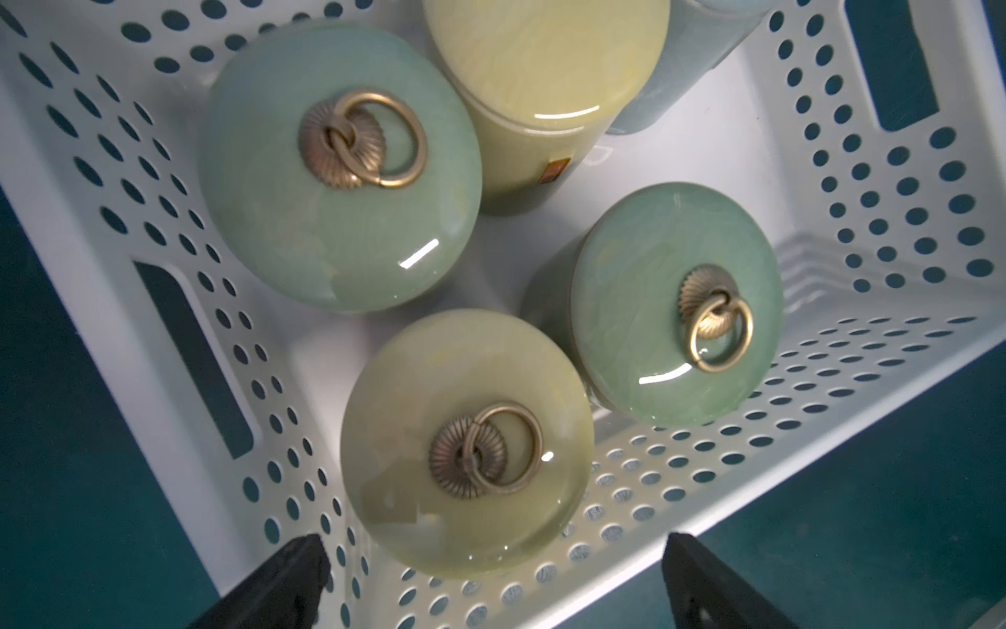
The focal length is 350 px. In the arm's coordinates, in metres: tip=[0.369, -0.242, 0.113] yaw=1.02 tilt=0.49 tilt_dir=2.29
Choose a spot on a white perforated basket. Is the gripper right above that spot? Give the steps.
White perforated basket: pixel (96, 79)
Spot straight below the gripper: (492, 525)
Offset right in the picture ≈ -0.137 m
Offset up in the picture ≈ 0.140 m
Picture right, in the arm's axes = (cos(yaw), sin(yaw)) = (cos(1.02), sin(1.02)) = (0.523, 0.852)
Picture up, in the arm's axes = (-sin(yaw), cos(yaw)) = (-0.852, 0.523)
Move = offset right * picture right + offset up * picture up = -0.137 * (0.523, 0.852) + 0.140 * (-0.852, 0.523) = (-0.191, -0.044) m
Goal = tip + move = (0.369, -0.242) + (-0.191, -0.044) = (0.178, -0.286) m
Distance to move = sqrt((-0.191)^2 + (-0.044)^2) = 0.196 m
Lined up (within 0.02 m)? 0.196 >= 0.02, so no
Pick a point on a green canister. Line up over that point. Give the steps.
Green canister: pixel (658, 297)
Spot straight below the gripper: (492, 525)
Offset right in the picture ≈ 0.051 m
Offset up in the picture ≈ 0.062 m
Picture right, in the arm's axes = (cos(yaw), sin(yaw)) = (cos(1.02), sin(1.02)) = (0.523, 0.852)
Picture up, in the arm's axes = (-sin(yaw), cos(yaw)) = (-0.852, 0.523)
Move = offset right * picture right + offset up * picture up = 0.051 * (0.523, 0.852) + 0.062 * (-0.852, 0.523) = (-0.026, 0.076) m
Goal = tip + move = (0.369, -0.242) + (-0.026, 0.076) = (0.343, -0.166) m
Distance to move = sqrt((-0.026)^2 + 0.076^2) = 0.080 m
Lined up before moving (within 0.02 m)? 0.080 >= 0.02, so no
